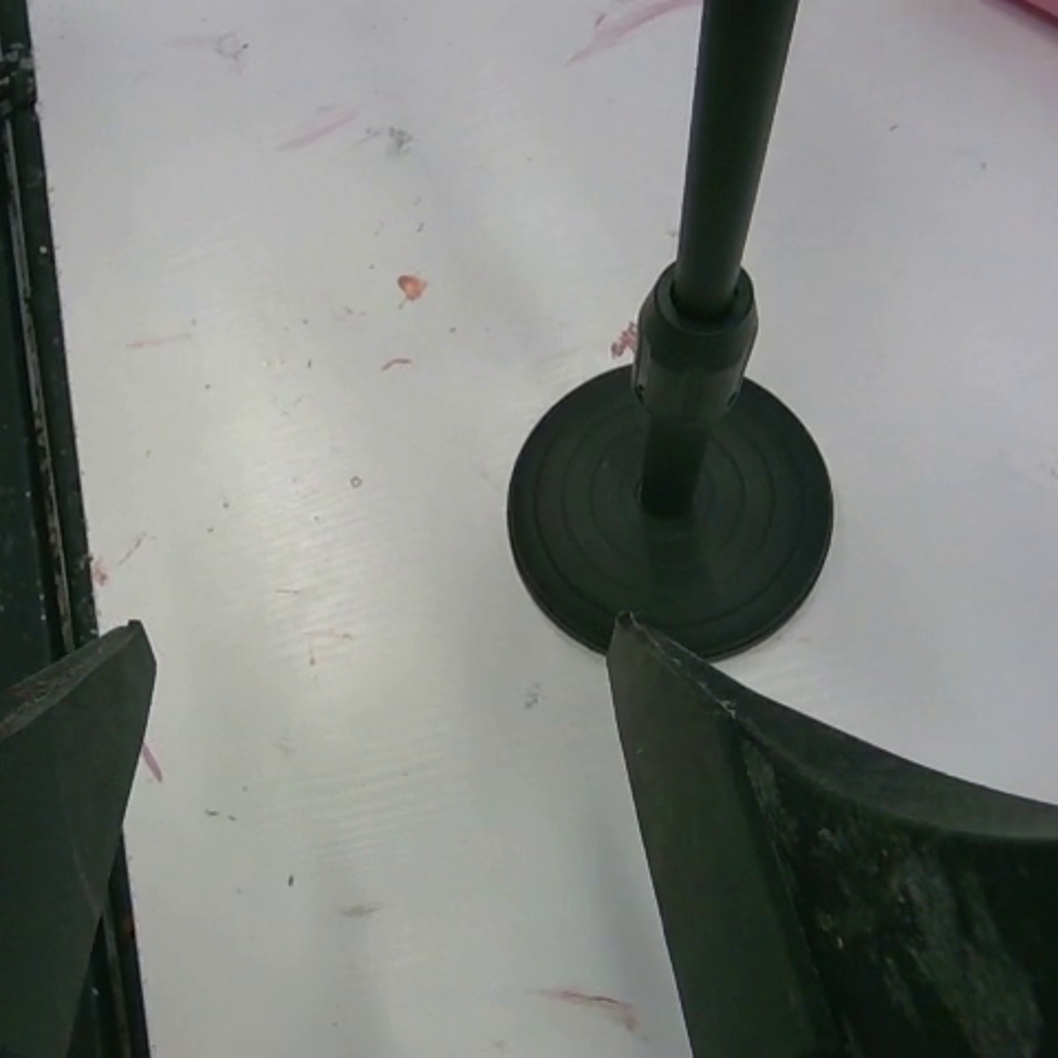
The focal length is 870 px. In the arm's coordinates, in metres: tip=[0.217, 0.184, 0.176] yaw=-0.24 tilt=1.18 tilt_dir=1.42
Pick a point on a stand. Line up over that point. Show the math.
Stand: pixel (668, 501)
Spot straight below the gripper: (494, 725)
Gap right in the image: about 0.063 m
Gap up in the image: about 0.067 m
Image right, in the arm's axes = (cos(yaw), sin(yaw)) = (cos(-0.24), sin(-0.24)) = (0.971, -0.238)
Image up, in the arm's axes = (-sin(yaw), cos(yaw)) = (0.238, 0.971)
Move = gap right * image right + gap up * image up = 0.063 * (0.971, -0.238) + 0.067 * (0.238, 0.971) = (0.077, 0.050) m
Target = tip + move = (0.217, 0.184) + (0.077, 0.050) = (0.294, 0.234) m
Distance to move = sqrt(0.077^2 + 0.050^2) = 0.092 m
Lined up before the move (within 0.02 m)? 0.092 >= 0.02, so no
